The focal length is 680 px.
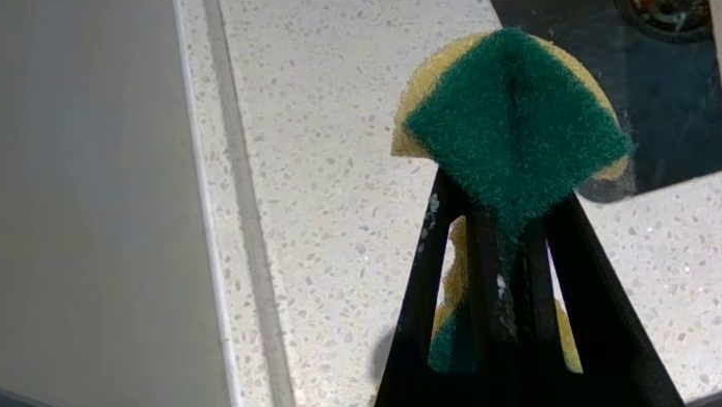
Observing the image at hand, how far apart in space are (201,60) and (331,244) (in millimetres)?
112

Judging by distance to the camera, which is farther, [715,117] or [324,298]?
[715,117]

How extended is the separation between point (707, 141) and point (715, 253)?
0.324m

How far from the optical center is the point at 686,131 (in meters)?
0.590

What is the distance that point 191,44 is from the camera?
35.0 centimetres

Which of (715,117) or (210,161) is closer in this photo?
(210,161)

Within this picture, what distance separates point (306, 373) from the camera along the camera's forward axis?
0.302 meters

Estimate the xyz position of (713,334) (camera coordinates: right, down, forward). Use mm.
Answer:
(160, 60, 291)

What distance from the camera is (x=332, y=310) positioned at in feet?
1.030

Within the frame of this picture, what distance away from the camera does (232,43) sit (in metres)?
0.400

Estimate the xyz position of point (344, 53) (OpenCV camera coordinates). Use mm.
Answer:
(-8, -85, 385)

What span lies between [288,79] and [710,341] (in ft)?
0.832

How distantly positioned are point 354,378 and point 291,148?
12.5 centimetres

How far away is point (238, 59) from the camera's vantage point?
15.52 inches

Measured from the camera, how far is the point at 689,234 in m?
0.312

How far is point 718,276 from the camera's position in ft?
0.988

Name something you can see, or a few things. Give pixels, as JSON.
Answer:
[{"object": "green-and-yellow sponge", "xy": [513, 117]}]
